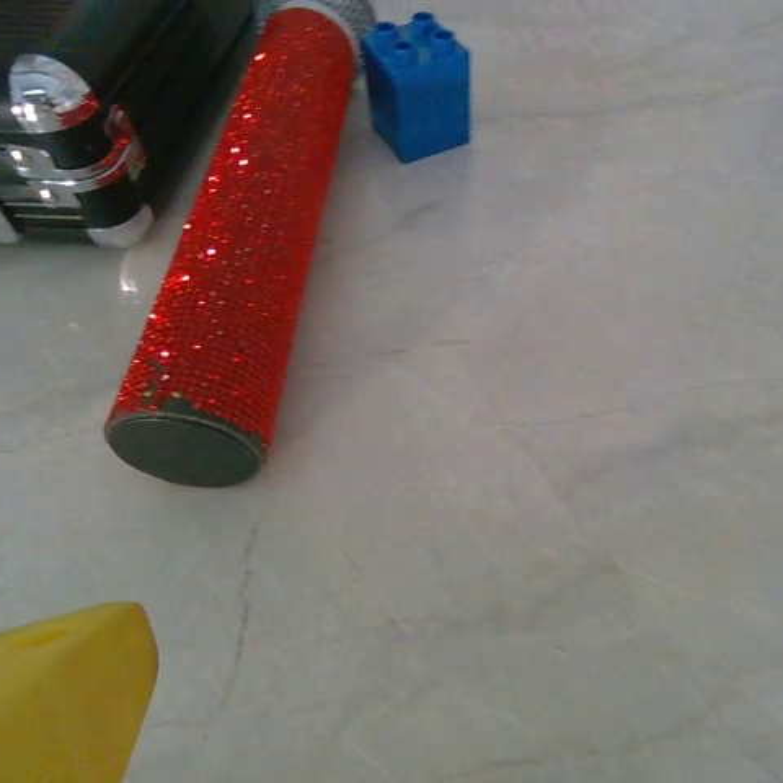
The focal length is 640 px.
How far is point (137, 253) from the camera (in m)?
0.227
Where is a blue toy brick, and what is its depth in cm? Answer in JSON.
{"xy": [421, 87], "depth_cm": 23.7}
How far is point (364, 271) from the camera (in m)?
0.223
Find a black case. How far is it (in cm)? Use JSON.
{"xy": [62, 98], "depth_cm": 18.1}
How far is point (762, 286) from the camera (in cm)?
21.8
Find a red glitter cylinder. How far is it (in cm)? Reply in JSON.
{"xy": [234, 245], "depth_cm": 17.7}
